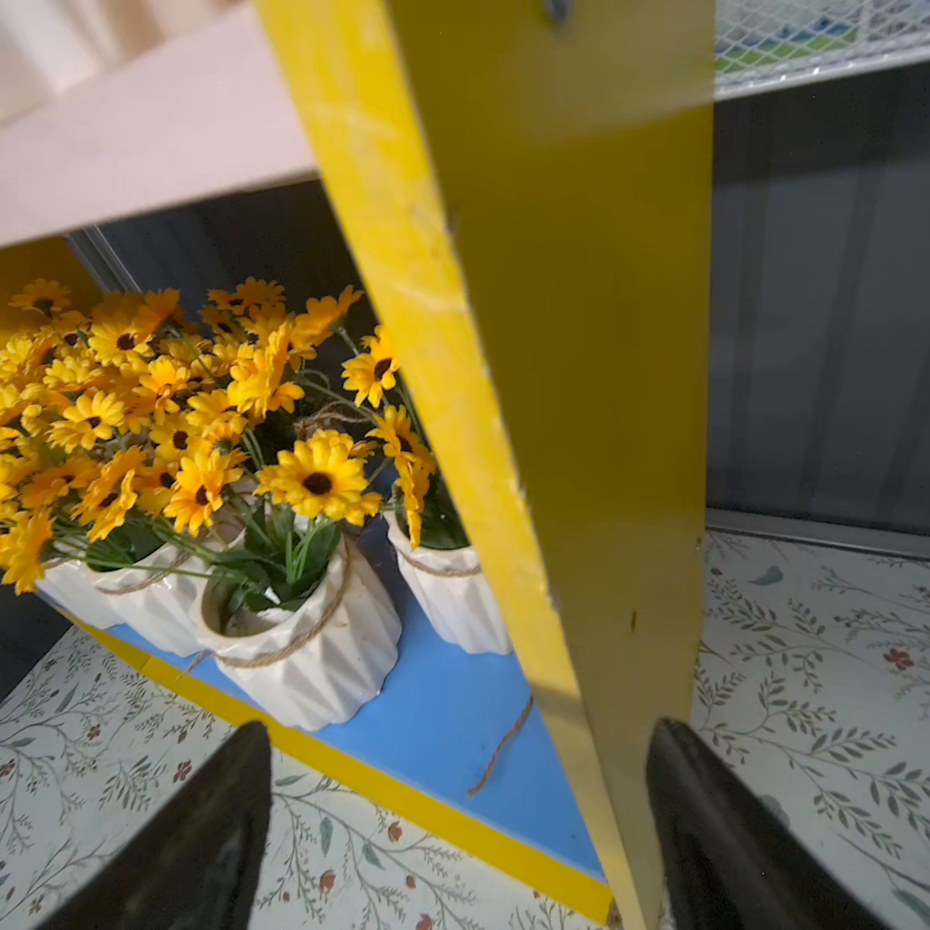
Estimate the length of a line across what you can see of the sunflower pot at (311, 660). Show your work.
Physical size ≈ 8.8 cm
Edge pixels: (220, 668), (396, 614)
Apparent size = √((396 - 220)² + (668 - 614)²) = 184 px
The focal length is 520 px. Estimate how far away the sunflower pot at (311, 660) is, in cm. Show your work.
Distance = focal length · physical size / apparent size = 520 · 8.8 / 184 = 24.9 cm
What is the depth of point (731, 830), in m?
0.069
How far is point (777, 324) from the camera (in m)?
0.378
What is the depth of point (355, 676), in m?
0.270
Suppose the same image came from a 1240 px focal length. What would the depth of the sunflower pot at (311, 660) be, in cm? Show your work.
Distance = focal length · physical size / apparent size = 1240 · 8.8 / 184 = 59.3 cm
